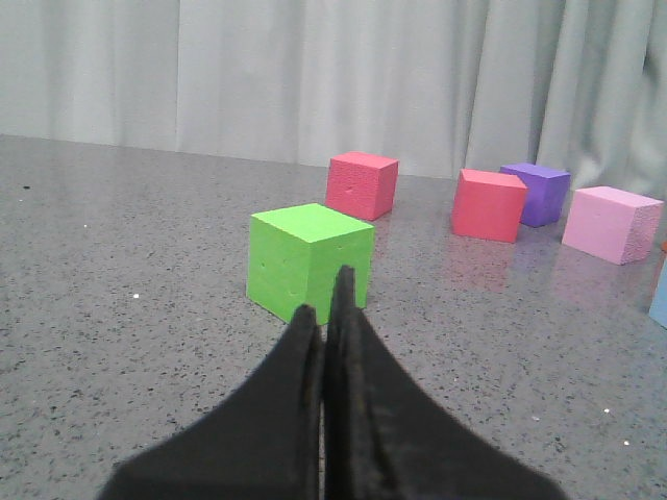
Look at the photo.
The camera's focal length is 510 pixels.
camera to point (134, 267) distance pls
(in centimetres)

38.8 centimetres.

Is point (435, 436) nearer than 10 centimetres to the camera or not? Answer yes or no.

Yes.

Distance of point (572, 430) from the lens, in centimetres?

26.0 centimetres.

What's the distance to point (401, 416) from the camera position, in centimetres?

7.4 centimetres.

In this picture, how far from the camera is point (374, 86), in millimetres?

751 millimetres.

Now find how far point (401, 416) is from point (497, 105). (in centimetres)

74.5 centimetres.

